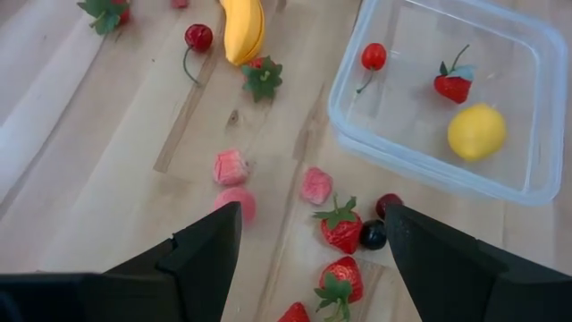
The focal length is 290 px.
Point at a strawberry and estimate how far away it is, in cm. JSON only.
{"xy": [454, 85], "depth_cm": 27.3}
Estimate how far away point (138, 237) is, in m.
0.226
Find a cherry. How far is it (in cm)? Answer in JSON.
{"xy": [373, 56], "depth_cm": 27.4}
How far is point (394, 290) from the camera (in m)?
0.230
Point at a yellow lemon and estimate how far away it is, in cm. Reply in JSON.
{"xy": [476, 131], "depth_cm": 23.8}
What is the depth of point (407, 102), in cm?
28.6
